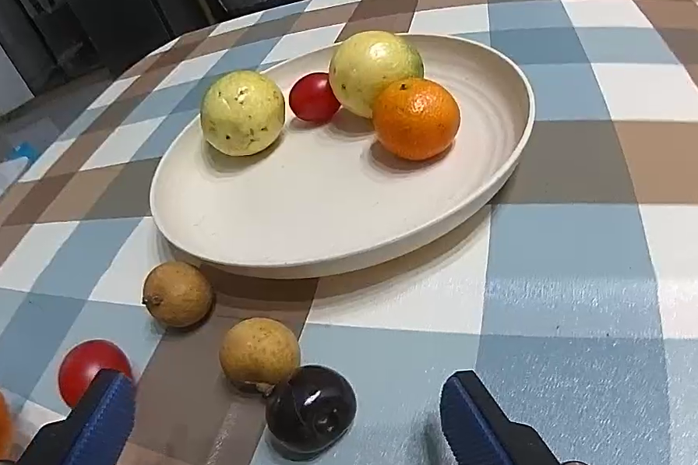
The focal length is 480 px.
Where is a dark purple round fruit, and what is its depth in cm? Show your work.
Position in the image: (312, 406)
Edge pixels: (274, 438), (347, 381)
Size in pixels = sqrt((347 - 274)^2 + (438 - 381)^2) = 93 px
Real size: about 2.8 cm
Distance = focal length * real size / size in pixels = 480 * 2.8 / 93 = 14.5 cm
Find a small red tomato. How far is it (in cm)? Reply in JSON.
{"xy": [79, 368], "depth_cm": 17.0}
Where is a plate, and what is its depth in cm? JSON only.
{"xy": [326, 202], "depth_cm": 22.4}
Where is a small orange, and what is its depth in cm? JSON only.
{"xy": [417, 118], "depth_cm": 19.8}
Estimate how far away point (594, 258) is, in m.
0.15
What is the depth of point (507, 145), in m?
0.20
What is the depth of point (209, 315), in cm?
20.4
